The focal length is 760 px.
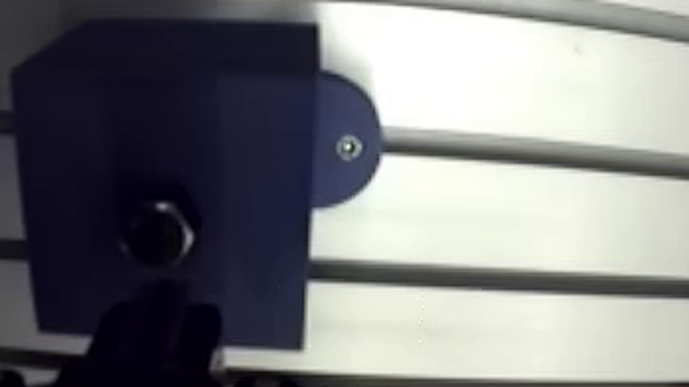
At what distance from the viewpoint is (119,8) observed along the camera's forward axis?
22.9 cm

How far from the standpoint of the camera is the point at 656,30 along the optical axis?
0.799 feet

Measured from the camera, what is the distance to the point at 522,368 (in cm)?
28.9

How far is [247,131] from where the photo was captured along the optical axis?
0.17m

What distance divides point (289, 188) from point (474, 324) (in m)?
0.13

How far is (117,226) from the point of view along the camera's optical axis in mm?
181

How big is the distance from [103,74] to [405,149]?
0.386 feet

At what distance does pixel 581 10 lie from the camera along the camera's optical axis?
0.791ft

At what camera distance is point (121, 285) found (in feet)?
0.62

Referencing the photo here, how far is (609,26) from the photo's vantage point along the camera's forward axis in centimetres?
24.3

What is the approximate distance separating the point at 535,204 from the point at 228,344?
0.12 meters

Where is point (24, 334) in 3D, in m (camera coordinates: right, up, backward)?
(-0.126, -0.055, -0.277)

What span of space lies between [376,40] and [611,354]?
157 millimetres

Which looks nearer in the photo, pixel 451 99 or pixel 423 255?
pixel 451 99

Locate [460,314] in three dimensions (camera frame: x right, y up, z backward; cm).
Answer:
(4.4, -4.5, -27.8)

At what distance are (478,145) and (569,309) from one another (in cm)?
7.5

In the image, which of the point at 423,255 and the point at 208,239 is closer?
the point at 208,239

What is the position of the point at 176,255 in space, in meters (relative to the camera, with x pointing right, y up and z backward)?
(-0.040, -0.015, -0.176)

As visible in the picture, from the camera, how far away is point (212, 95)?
0.17m

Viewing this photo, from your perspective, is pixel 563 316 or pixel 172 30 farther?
pixel 563 316

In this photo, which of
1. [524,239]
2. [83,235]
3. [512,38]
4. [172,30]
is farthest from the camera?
[524,239]

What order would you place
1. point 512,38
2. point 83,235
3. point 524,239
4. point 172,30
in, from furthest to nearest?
point 524,239
point 512,38
point 172,30
point 83,235

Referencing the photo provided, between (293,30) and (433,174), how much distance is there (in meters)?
0.07
